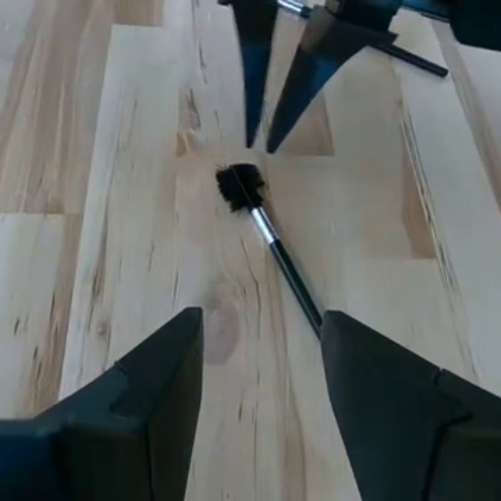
Compute the distance between the fingertips and the handle at pixel (280, 255). [centimetres] Number only.
11.2
Compute the distance between the fingertips and the thin black-handled makeup brush at pixel (241, 181). [centimetres] Number only.
13.9
